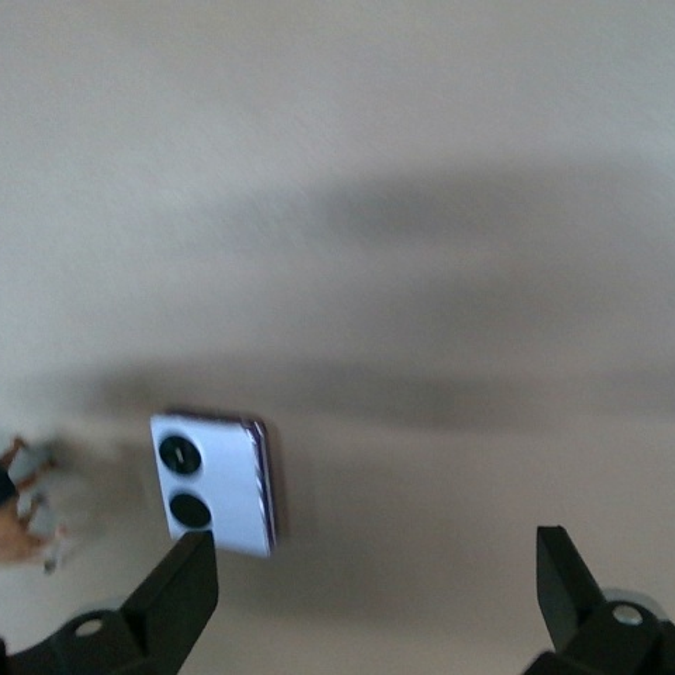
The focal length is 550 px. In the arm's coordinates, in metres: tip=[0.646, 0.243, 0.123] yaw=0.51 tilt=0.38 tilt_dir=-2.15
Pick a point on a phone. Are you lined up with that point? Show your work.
Phone: at (214, 470)
Going straight down, the gripper lands at: (471, 387)
Gap right in the picture: about -0.154 m
Gap up in the picture: about -0.065 m
Picture right, in the arm's axes = (cos(yaw), sin(yaw)) = (cos(0.51), sin(0.51)) = (0.873, 0.488)
Picture up, in the arm's axes = (-sin(yaw), cos(yaw)) = (-0.488, 0.873)
Move = gap right * picture right + gap up * picture up = -0.154 * (0.873, 0.488) + (-0.065) * (-0.488, 0.873) = (-0.103, -0.132) m
New position = tip + move = (0.646, 0.243) + (-0.103, -0.132) = (0.543, 0.111) m
Length of the move = sqrt((-0.103)^2 + (-0.132)^2) = 0.167 m
Lined up (within 0.02 m)? 0.167 >= 0.02, so no
